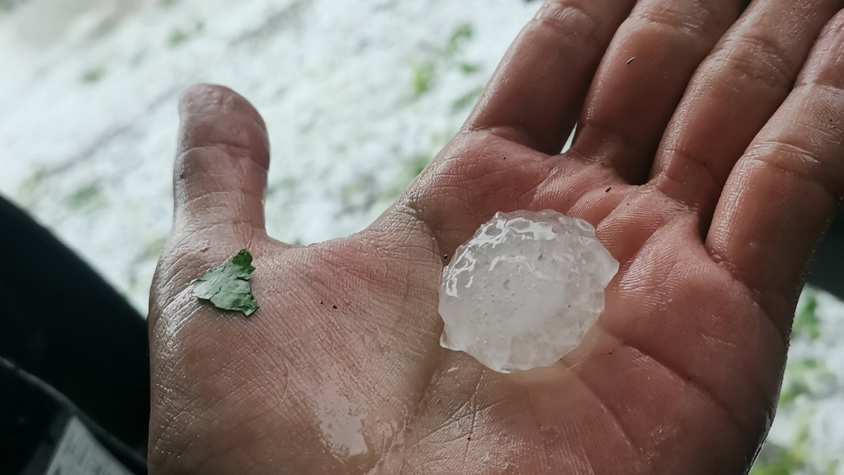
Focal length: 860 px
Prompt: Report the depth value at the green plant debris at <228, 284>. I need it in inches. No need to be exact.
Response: 8 in

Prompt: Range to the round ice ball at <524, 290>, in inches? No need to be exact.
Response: 7 in

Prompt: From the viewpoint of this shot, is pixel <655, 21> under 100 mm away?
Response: nope

